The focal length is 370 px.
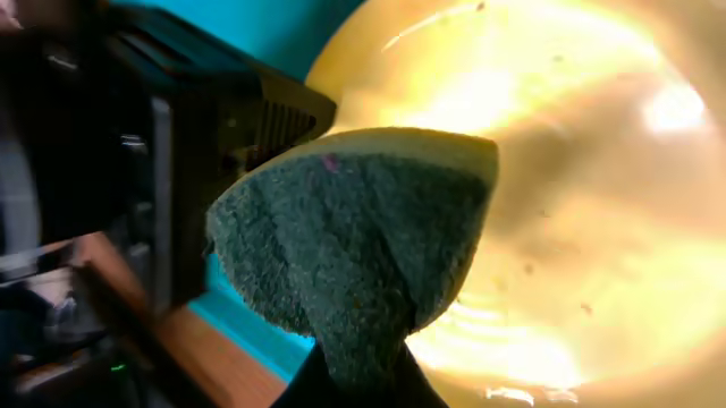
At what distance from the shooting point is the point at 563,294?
0.144 m

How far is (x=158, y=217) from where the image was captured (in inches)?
3.74

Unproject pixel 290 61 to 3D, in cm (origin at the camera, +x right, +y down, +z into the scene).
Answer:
(-3.7, -7.7, 20.0)

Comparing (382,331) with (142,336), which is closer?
(382,331)

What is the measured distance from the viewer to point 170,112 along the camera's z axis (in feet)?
0.262

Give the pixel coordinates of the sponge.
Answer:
(363, 239)

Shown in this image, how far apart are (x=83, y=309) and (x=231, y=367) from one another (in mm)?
185

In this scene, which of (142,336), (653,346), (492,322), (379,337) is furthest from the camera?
(142,336)

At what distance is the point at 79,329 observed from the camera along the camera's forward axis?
34.7 centimetres

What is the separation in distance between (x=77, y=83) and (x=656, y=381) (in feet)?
0.670

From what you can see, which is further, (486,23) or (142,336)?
(142,336)

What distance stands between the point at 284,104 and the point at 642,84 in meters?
0.127

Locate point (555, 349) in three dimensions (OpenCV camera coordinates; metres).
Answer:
(0.080, 0.060, 0.149)

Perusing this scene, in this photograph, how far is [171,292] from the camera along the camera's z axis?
103mm

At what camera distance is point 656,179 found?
0.123m

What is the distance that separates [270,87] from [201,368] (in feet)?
0.854

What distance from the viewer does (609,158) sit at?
5.09 inches

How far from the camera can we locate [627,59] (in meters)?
0.122

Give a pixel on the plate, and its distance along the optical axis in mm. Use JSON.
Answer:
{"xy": [579, 170], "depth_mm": 135}
